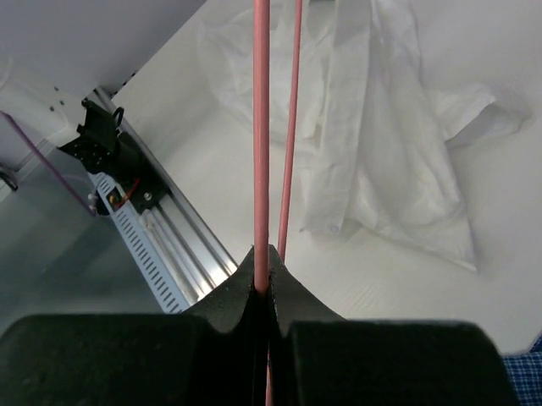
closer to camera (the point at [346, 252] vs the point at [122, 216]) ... point at [346, 252]
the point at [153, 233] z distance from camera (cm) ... 54.9
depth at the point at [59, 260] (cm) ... 61.4
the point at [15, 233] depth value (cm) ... 69.5
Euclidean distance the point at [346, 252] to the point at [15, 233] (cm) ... 69.4
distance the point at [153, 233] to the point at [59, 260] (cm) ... 21.9
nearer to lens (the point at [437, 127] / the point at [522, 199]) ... point at [522, 199]
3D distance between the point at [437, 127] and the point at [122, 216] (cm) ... 52.3
